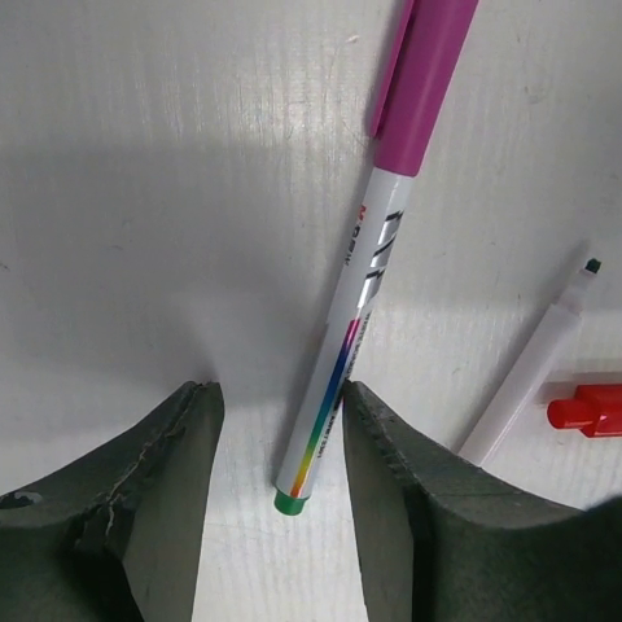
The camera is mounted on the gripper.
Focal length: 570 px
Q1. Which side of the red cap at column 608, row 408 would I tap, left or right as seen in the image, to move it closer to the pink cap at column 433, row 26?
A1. right

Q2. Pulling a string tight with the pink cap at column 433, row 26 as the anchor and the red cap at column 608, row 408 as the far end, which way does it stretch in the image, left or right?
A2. right

